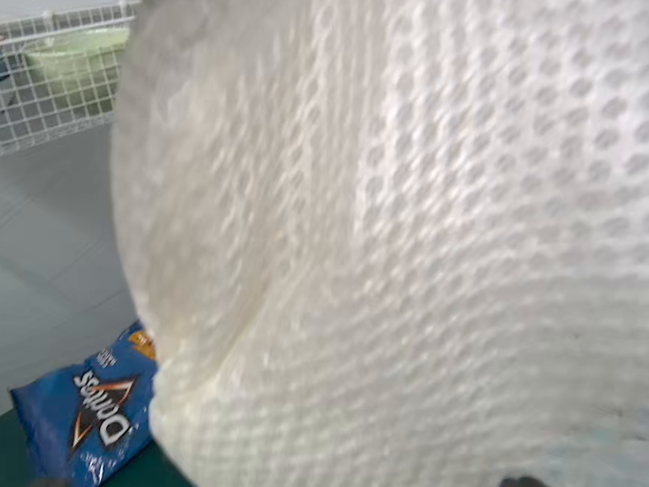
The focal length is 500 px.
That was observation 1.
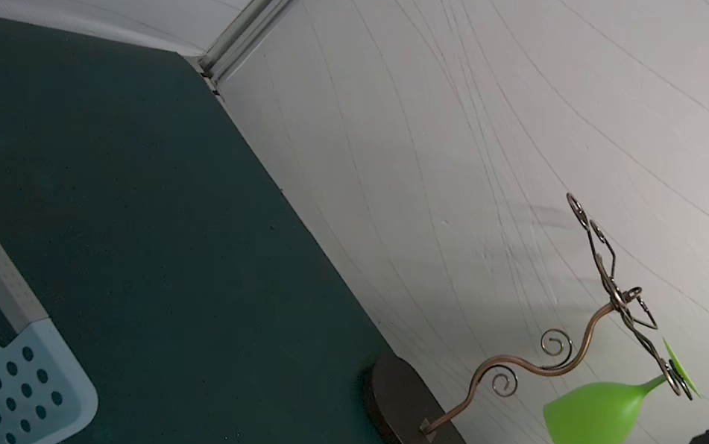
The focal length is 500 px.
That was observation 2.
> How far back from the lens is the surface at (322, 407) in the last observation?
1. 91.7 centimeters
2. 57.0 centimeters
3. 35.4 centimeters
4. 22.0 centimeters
2. 57.0 centimeters
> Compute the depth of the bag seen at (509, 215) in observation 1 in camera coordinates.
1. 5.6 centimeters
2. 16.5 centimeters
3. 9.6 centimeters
3. 9.6 centimeters
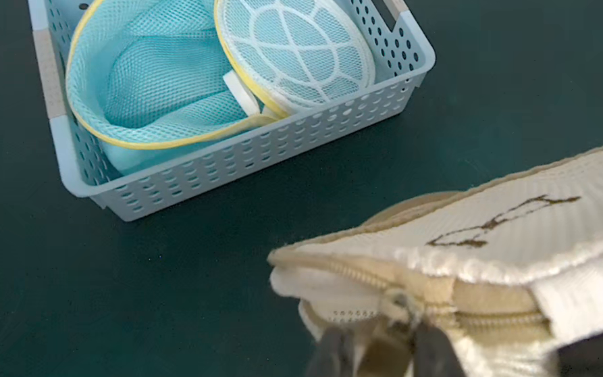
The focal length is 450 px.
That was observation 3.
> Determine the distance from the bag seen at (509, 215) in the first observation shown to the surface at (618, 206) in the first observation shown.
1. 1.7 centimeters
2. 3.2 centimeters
1. 1.7 centimeters
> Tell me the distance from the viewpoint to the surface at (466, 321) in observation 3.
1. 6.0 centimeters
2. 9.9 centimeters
2. 9.9 centimeters
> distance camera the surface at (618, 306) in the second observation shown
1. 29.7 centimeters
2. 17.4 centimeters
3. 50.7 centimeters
3. 50.7 centimeters
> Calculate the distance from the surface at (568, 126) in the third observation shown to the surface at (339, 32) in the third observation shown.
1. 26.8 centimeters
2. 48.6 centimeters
1. 26.8 centimeters
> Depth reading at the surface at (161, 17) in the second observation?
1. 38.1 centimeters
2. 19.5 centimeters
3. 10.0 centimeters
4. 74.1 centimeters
4. 74.1 centimeters
